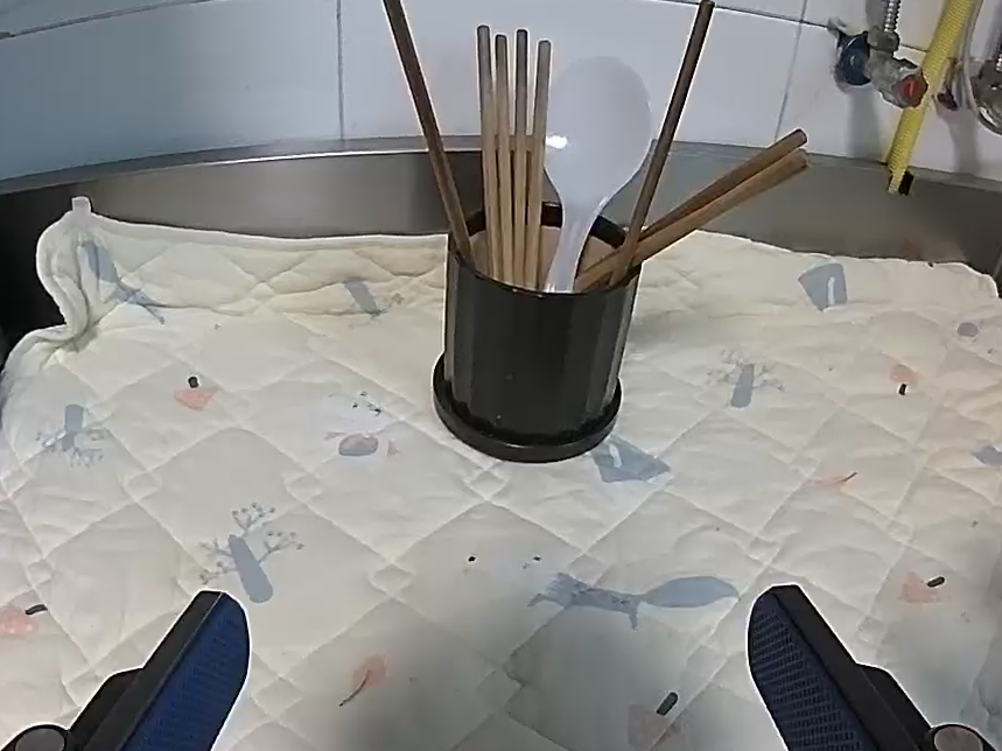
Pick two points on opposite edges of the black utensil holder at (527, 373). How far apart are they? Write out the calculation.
Physical size ~ 9.6 cm
Opposite edges: (445, 349), (620, 370)
Size in the image = sqrt((620 - 445)**2 + (370 - 349)**2) = 176 px
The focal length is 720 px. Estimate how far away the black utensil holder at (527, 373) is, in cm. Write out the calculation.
Depth = focal length * physical size / size in the image = 720 * 9.6 / 176 = 39.3 cm
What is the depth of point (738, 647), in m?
0.318
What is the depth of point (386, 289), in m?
0.506
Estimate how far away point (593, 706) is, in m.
0.295
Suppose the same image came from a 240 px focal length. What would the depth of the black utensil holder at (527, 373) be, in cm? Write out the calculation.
Depth = focal length * physical size / size in the image = 240 * 9.6 / 176 = 13.1 cm
